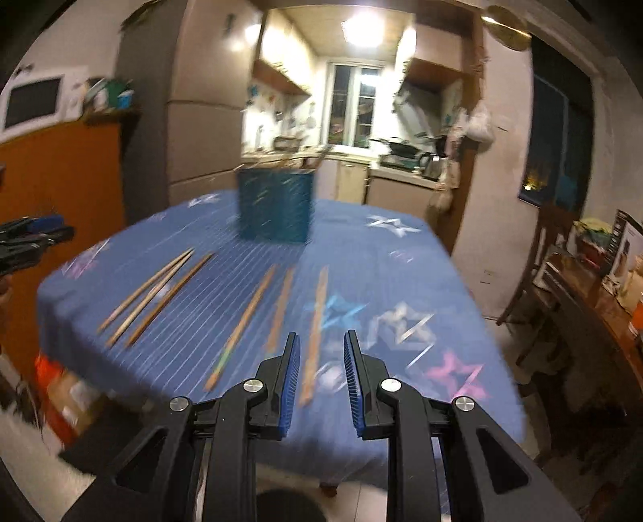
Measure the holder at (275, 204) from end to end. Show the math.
Physical size ≈ 13.7 cm
Endpoints: (238, 204), (312, 206)
Apparent size = √((312 - 238)² + (206 - 204)²) = 74 px
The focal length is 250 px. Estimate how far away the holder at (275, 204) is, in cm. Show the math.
Distance from the camera = focal length · physical size / apparent size = 250 · 13.7 / 74 = 46.3 cm
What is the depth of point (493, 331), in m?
1.395
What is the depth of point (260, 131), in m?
2.333
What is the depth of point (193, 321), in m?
0.253
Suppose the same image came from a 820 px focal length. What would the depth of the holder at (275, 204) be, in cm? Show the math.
Distance from the camera = focal length · physical size / apparent size = 820 · 13.7 / 74 = 151.8 cm
